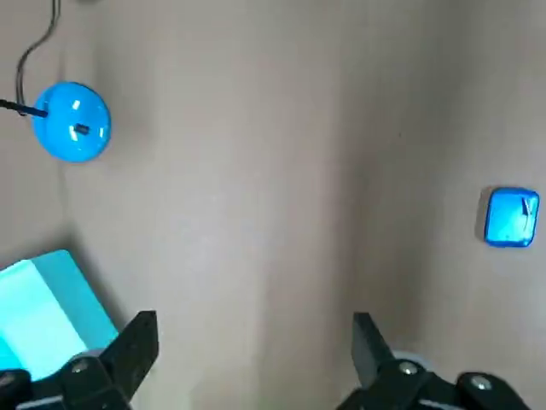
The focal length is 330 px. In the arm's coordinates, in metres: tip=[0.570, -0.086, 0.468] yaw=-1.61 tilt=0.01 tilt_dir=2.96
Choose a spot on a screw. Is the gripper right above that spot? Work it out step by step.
Screw: pixel (480, 382)
Going straight down, the gripper lands at: (274, 202)
Gap right in the image ≈ 0.065 m
Gap up in the image ≈ 0.013 m, after correcting for the viewing angle (in raw pixels, the point is below the landing spot)
Image right, in the arm's axes = (cos(yaw), sin(yaw)) = (cos(-1.61), sin(-1.61)) = (-0.039, -0.999)
Image up, in the arm's axes = (-sin(yaw), cos(yaw)) = (0.999, -0.039)
Move = gap right × image right + gap up × image up = 0.065 × (-0.039, -0.999) + 0.013 × (0.999, -0.039) = (0.010, -0.065) m
Goal = tip + move = (0.570, -0.086) + (0.010, -0.065) = (0.580, -0.151) m
Distance to move = √(0.010² + (-0.065)²) = 0.066 m
Lined up (within 0.02 m)? 0.066 ≥ 0.02, so no
